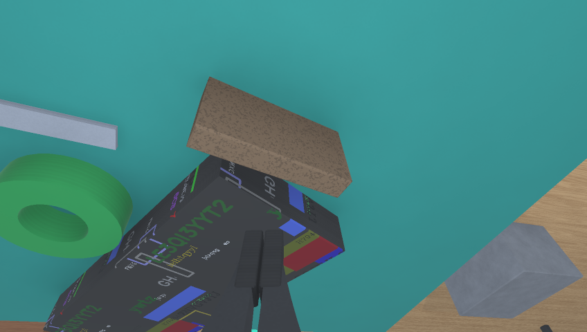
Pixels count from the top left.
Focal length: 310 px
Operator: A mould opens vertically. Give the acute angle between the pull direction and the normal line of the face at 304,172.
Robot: Roughly 0 deg.
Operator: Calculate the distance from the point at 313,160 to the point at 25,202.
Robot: Roughly 6 inches.
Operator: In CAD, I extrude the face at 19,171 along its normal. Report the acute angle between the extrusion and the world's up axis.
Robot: Roughly 90 deg.
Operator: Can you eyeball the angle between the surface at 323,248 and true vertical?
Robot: Roughly 90 deg.
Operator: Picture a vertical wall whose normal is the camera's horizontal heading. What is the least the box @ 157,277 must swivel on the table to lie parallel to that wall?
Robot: Roughly 44 deg.
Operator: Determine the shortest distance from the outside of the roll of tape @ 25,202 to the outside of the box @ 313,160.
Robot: Roughly 3 inches.
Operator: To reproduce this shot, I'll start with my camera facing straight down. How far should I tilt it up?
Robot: Roughly 42 deg.
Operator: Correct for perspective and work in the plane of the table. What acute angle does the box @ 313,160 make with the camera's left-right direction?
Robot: Roughly 29 deg.
